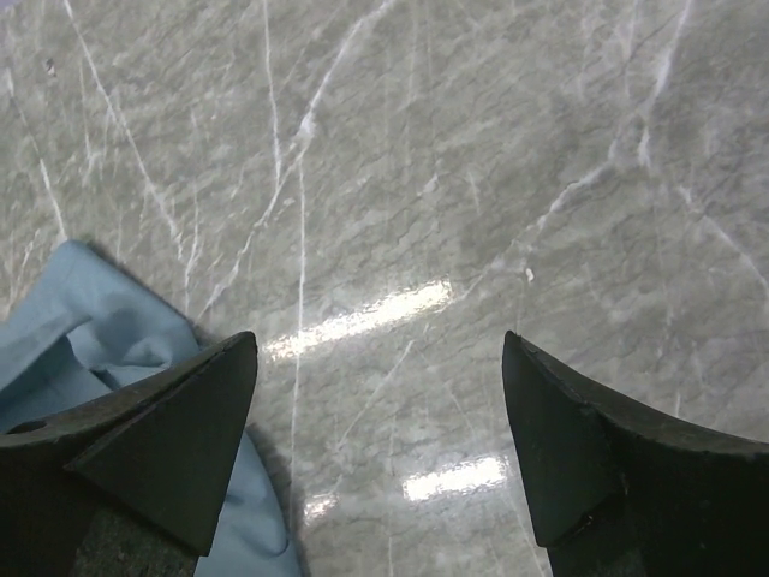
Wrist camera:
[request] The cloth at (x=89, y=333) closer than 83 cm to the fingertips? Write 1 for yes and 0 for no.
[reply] 1
